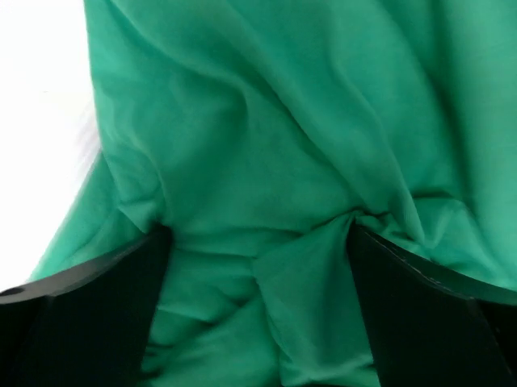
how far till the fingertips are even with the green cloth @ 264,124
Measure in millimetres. 20 mm.
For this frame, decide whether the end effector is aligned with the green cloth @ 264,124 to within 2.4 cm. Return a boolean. False
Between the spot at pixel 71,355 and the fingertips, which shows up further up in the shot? The fingertips.
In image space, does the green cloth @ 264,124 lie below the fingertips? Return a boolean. False.
